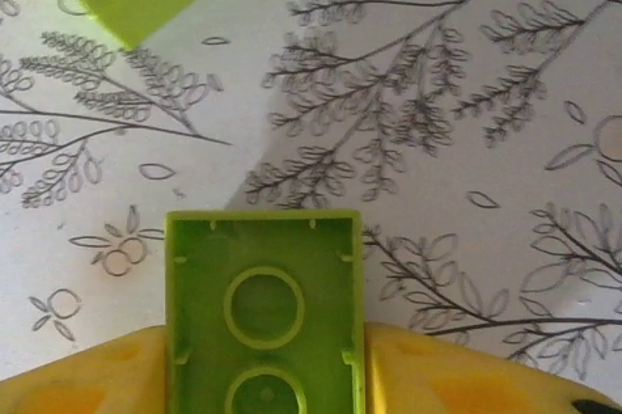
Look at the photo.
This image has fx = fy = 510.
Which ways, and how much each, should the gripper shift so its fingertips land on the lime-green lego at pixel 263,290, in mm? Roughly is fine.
left: 1 millimeter / up: 16 millimeters / back: 2 millimeters
